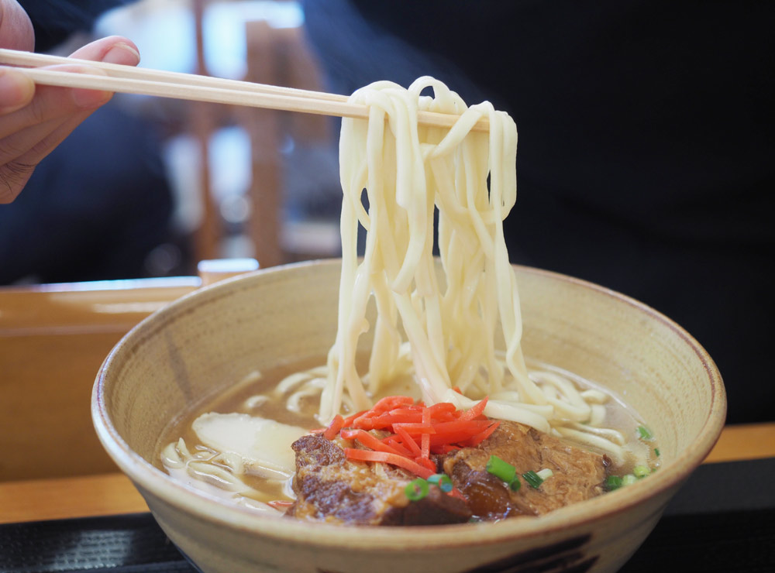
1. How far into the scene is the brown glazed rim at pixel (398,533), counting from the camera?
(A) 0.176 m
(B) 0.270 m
(B) 0.270 m
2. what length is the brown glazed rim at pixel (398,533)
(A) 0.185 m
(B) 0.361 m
(A) 0.185 m
